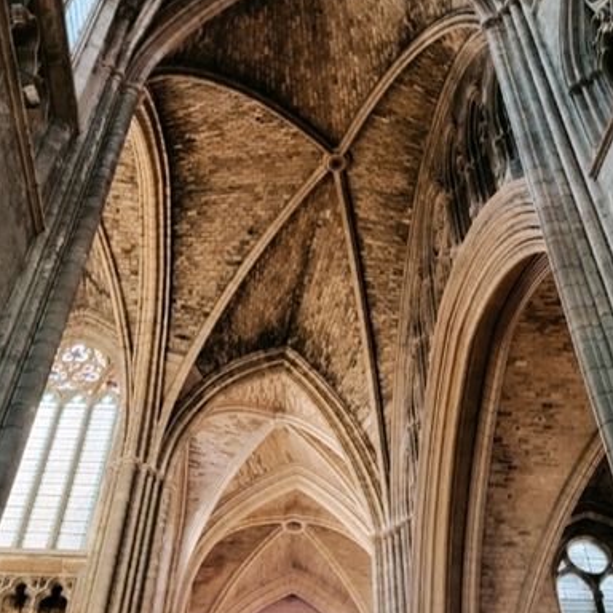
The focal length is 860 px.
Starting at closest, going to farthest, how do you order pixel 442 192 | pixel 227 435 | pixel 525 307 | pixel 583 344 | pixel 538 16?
pixel 583 344, pixel 538 16, pixel 525 307, pixel 442 192, pixel 227 435

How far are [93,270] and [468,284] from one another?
24.6ft

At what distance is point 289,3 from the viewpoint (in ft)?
39.5

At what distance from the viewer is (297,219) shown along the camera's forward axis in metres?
14.3

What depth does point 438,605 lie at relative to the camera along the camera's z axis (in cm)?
1068

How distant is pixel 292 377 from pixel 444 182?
492 cm

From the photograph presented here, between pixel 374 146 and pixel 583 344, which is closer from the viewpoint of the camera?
pixel 583 344

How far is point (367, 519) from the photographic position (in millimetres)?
14175

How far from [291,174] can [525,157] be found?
7043mm

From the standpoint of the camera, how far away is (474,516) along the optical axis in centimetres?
1085

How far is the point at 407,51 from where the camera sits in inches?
464

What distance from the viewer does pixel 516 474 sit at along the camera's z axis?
36.9 ft

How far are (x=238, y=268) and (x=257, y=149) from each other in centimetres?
205

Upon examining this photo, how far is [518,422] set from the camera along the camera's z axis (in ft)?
36.3

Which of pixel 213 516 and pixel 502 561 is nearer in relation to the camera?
pixel 502 561

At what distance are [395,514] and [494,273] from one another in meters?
4.74

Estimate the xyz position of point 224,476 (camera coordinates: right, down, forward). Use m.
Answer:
(-1.57, 3.22, 16.59)

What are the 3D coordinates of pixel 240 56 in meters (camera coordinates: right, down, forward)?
(-0.97, -3.67, 12.39)

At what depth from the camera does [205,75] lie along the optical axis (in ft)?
39.8

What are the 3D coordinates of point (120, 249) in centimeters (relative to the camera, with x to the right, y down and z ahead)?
(-312, -96, 1433)

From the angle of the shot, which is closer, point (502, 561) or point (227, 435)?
point (502, 561)

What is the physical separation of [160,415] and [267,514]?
233 inches

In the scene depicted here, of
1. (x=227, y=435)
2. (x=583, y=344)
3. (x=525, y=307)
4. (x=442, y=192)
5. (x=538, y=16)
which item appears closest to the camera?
(x=583, y=344)
